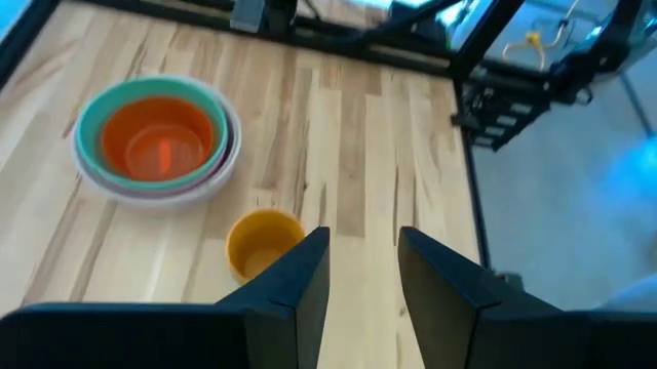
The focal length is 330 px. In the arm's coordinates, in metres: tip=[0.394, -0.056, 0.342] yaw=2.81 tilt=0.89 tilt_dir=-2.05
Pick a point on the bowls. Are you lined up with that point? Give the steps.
Bowls: pixel (155, 140)
Where the gripper would land if lowered straight down: (288, 344)
Offset right in the image: about -0.190 m
Offset up in the image: about 0.226 m
Image right, in the arm's axes = (cos(yaw), sin(yaw)) = (cos(2.81), sin(2.81)) = (-0.946, 0.326)
Image up, in the arm's axes = (-sin(yaw), cos(yaw)) = (-0.326, -0.946)
Move = offset right * image right + offset up * image up = -0.190 * (-0.946, 0.326) + 0.226 * (-0.326, -0.946) = (0.106, -0.276) m
New position = tip + move = (0.394, -0.056) + (0.106, -0.276) = (0.500, -0.332) m
Distance to move = sqrt(0.106^2 + (-0.276)^2) = 0.296 m
Lined up (within 0.02 m)? 0.296 >= 0.02, so no
